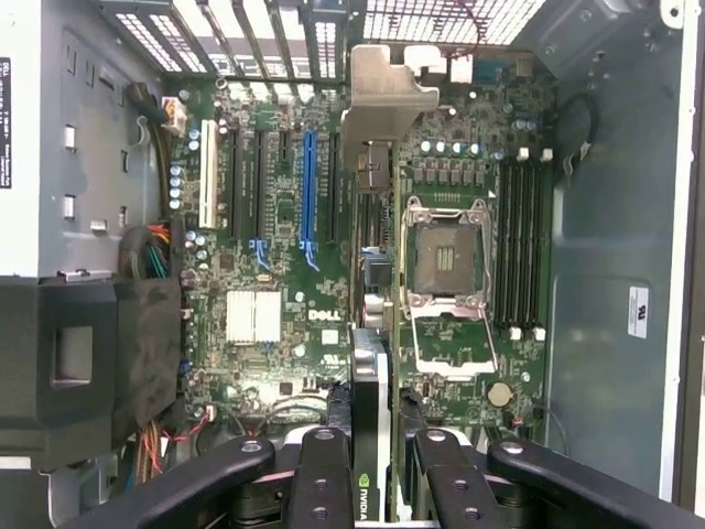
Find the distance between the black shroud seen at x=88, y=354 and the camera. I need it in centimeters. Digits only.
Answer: 23.4
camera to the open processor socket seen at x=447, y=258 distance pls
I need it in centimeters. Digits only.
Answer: 36.5
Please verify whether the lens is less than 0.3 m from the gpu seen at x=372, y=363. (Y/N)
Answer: Y
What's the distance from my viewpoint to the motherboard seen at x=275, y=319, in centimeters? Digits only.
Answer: 35.6
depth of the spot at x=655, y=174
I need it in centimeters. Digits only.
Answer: 24.0
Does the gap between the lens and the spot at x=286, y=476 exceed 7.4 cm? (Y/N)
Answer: Y
